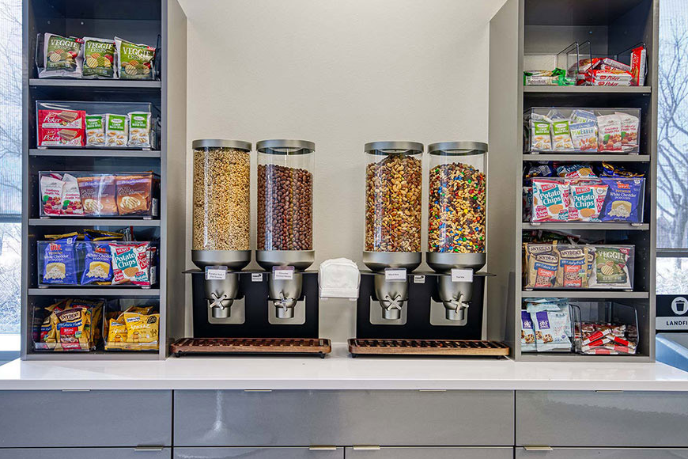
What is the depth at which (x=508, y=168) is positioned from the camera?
215 cm

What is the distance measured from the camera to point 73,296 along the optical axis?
6.81 ft

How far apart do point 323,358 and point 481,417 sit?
56 centimetres

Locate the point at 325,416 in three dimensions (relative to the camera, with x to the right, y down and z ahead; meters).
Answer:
(-0.06, 0.56, 1.75)

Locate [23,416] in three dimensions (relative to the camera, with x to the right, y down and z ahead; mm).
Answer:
(-954, 556, 1696)

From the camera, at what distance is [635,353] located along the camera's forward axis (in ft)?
7.00

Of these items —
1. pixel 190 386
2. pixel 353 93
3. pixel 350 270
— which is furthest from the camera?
pixel 353 93

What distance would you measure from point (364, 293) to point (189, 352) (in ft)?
2.20

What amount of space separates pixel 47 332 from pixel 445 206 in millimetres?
1463

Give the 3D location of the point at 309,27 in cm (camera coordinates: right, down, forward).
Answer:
(-14, -82, 237)

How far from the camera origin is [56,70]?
1.99 meters

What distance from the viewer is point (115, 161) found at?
2.19 meters

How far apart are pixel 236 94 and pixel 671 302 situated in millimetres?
1928

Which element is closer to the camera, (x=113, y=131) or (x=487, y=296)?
(x=113, y=131)

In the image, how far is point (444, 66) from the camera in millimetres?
2408

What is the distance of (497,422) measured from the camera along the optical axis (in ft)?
5.84

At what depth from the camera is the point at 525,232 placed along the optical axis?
2.19 meters

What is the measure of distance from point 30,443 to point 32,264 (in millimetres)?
612

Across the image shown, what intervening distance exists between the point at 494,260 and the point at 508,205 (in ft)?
0.82

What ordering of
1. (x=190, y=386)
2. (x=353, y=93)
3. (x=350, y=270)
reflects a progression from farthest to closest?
(x=353, y=93) > (x=350, y=270) > (x=190, y=386)

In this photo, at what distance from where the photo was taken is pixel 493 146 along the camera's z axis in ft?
7.69

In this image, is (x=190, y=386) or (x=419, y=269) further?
(x=419, y=269)
